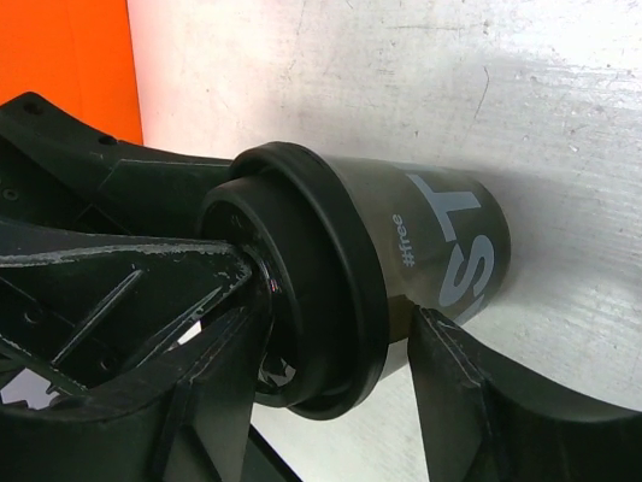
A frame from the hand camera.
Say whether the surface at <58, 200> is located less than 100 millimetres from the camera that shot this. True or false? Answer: False.
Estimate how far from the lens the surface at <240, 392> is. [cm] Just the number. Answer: 11.6
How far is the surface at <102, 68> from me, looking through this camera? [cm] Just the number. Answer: 46.7
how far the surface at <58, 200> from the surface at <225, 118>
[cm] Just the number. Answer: 17.9
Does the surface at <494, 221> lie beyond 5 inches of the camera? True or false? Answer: True.
